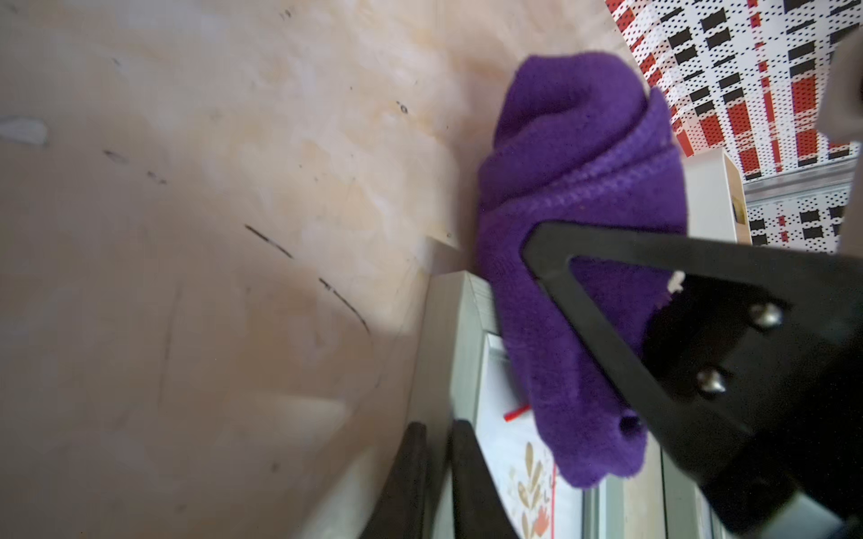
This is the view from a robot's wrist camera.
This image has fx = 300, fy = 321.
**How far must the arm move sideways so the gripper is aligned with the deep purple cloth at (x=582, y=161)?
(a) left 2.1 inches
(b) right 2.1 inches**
b

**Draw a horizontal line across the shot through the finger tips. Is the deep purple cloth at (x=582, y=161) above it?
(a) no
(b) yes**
b

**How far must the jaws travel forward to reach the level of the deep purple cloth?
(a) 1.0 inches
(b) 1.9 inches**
b

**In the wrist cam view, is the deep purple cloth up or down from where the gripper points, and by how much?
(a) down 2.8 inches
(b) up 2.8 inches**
b

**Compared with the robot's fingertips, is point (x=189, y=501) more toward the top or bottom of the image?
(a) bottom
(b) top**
a

